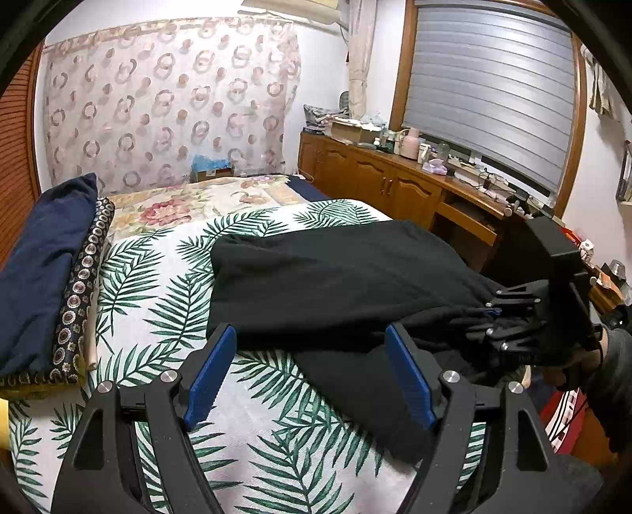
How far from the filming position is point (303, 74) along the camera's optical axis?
168.5 centimetres

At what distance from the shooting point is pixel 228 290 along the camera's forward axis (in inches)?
9.25

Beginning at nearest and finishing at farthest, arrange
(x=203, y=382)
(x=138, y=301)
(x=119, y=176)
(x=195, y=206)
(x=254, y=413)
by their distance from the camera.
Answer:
1. (x=203, y=382)
2. (x=254, y=413)
3. (x=138, y=301)
4. (x=195, y=206)
5. (x=119, y=176)

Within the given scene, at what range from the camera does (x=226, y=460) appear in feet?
0.385

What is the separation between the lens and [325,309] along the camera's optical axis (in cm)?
21.0

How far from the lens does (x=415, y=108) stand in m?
1.451

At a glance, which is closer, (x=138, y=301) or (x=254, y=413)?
(x=254, y=413)

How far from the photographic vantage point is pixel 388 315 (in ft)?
0.660

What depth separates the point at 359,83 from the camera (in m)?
1.685

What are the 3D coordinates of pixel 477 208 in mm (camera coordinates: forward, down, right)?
(1073, -311, 922)

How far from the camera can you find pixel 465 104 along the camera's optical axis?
110.7 cm

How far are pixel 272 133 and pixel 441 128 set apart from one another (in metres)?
1.366

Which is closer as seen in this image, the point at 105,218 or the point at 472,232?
the point at 105,218

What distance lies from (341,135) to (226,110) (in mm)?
924

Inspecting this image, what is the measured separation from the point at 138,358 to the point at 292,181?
4.524 ft

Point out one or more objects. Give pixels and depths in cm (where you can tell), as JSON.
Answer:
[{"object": "patterned cushion", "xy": [83, 293]}, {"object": "palm-leaf bed cover", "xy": [166, 301], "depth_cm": 22.3}, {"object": "black garment", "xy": [336, 277], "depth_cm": 23.2}, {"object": "wooden cabinet", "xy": [395, 178], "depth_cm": 132.8}]

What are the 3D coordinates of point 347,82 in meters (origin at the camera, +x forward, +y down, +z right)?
(1.911, -1.824, 0.385)

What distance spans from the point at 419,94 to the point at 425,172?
32.42 inches
